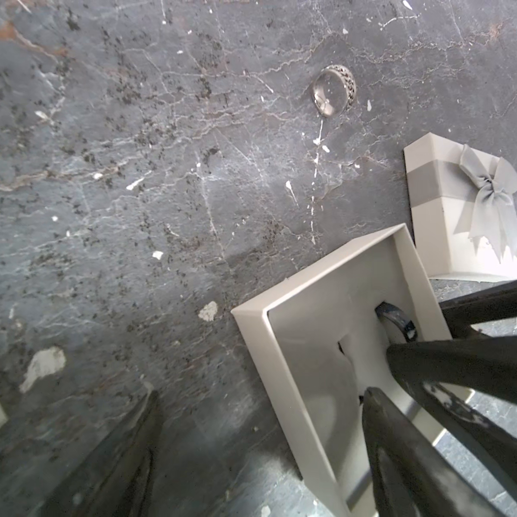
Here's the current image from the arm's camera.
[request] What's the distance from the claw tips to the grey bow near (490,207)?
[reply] 6.4 inches
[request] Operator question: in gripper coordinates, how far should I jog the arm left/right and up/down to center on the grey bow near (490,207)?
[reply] 5.1 inches to the right and 1.3 inches up
